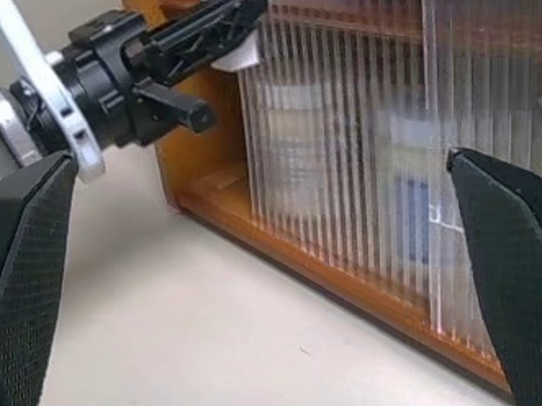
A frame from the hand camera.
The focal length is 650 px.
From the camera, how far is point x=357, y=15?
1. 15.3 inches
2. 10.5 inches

2

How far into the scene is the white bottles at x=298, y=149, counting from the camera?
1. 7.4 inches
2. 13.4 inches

2

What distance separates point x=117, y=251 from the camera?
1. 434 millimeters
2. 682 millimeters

1

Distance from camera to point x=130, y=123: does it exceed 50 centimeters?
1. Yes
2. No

2

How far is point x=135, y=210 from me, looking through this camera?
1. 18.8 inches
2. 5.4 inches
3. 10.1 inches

1

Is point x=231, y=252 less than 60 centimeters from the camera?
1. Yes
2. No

1

